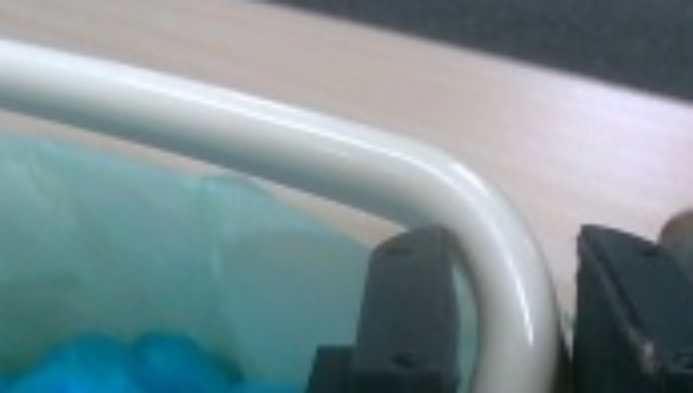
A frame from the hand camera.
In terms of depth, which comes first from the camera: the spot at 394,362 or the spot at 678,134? spot at 394,362
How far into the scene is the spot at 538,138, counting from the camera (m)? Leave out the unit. 0.387
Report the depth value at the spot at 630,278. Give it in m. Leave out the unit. 0.088
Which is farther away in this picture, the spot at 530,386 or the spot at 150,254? spot at 150,254
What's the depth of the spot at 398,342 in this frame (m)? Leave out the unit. 0.078
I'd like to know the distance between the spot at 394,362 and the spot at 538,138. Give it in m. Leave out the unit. 0.326
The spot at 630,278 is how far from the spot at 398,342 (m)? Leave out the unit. 0.027
